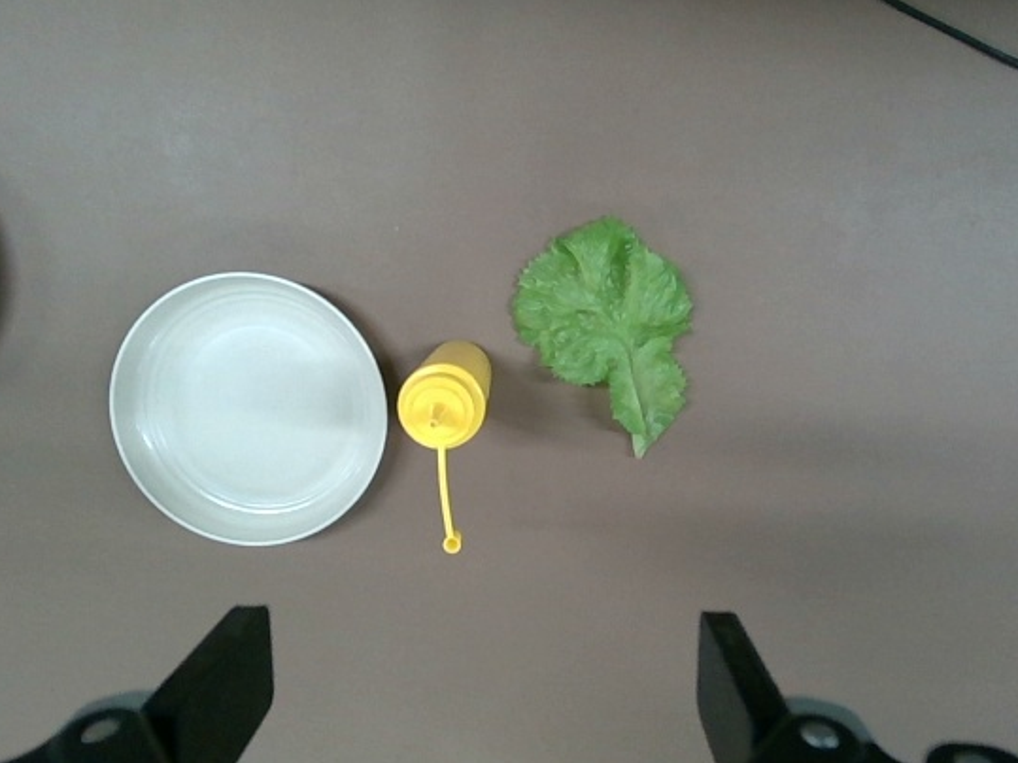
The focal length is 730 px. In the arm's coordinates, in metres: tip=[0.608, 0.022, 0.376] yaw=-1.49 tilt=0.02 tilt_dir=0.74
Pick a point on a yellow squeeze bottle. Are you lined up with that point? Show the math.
Yellow squeeze bottle: pixel (444, 395)
Spot straight below the gripper: (525, 391)
Offset right in the image ≈ -0.039 m
Offset up in the image ≈ 0.020 m
Image right, in the arm's axes = (cos(yaw), sin(yaw)) = (cos(-1.49), sin(-1.49)) = (0.081, -0.997)
Image up, in the arm's axes = (-sin(yaw), cos(yaw)) = (0.997, 0.081)
Move = offset right * image right + offset up * image up = -0.039 * (0.081, -0.997) + 0.020 * (0.997, 0.081) = (0.017, 0.041) m
New position = tip + move = (0.608, 0.022) + (0.017, 0.041) = (0.625, 0.063) m
Distance to move = sqrt(0.017^2 + 0.041^2) = 0.044 m
Lined up (within 0.02 m)? 0.044 >= 0.02, so no
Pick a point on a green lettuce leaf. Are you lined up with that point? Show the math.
Green lettuce leaf: pixel (603, 306)
Spot straight below the gripper: (525, 391)
Offset right in the image ≈ 0.055 m
Offset up in the image ≈ 0.063 m
Image right, in the arm's axes = (cos(yaw), sin(yaw)) = (cos(-1.49), sin(-1.49)) = (0.081, -0.997)
Image up, in the arm's axes = (-sin(yaw), cos(yaw)) = (0.997, 0.081)
Move = offset right * image right + offset up * image up = 0.055 * (0.081, -0.997) + 0.063 * (0.997, 0.081) = (0.067, -0.050) m
New position = tip + move = (0.608, 0.022) + (0.067, -0.050) = (0.675, -0.028) m
Distance to move = sqrt(0.067^2 + (-0.050)^2) = 0.084 m
Lined up (within 0.02 m)? 0.084 >= 0.02, so no
